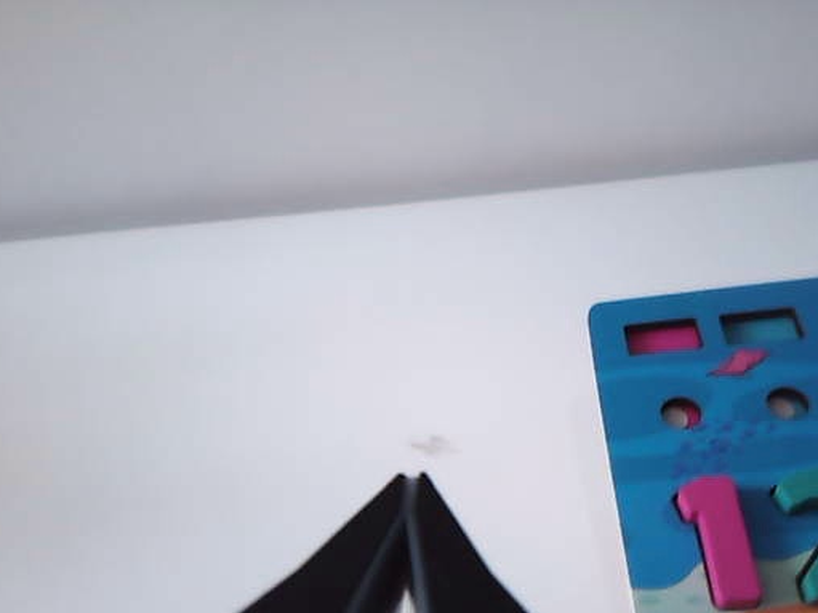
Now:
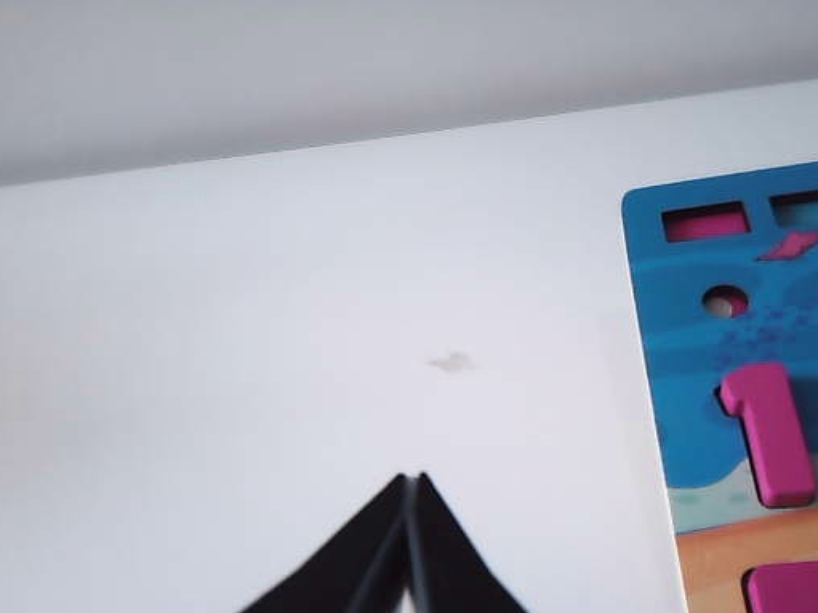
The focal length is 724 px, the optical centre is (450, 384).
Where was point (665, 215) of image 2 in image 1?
[627, 328]
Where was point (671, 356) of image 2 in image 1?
[633, 463]
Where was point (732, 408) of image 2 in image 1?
[687, 515]
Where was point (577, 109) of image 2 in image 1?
[546, 195]
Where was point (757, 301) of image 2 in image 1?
[709, 414]
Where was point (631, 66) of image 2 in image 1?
[597, 158]
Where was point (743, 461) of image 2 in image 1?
[698, 565]
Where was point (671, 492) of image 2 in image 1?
[635, 592]
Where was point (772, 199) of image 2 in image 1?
[722, 317]
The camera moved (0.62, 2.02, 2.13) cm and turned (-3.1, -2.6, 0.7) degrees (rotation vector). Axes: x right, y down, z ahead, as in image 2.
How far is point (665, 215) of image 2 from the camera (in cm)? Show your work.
In image 1: (627, 328)
Lens distortion: small
Without the rotation = (627, 328) rotated by (3.1, 2.6, -0.7) degrees = (662, 285)
Parallax in y = 285 - 215 = 70 px
Pixels from centre = 285 - 384 = -99 px
Depth = (focal length × move down - pixels from centre × move ahead) / parallax = (724 × 2.02 - (-99) × 2.13) / 70 = (1462.48 - (-210.87)) / 70 = 1673.35 / 70 = 23.9 cm
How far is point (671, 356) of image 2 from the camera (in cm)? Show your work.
In image 1: (633, 463)
Lens distortion: small
Without the rotation = (633, 463) rotated by (3.1, 2.6, -0.7) degrees = (668, 422)
Parallax in y = 422 - 356 = 66 px
Pixels from centre = 422 - 384 = 38 px
Depth = (focal length × move down - pixels from centre × move ahead) / parallax = (724 × 2.02 - 38 × 2.13) / 66 = (1462.48 - 80.94) / 66 = 1381.54 / 66 = 20.9 cm
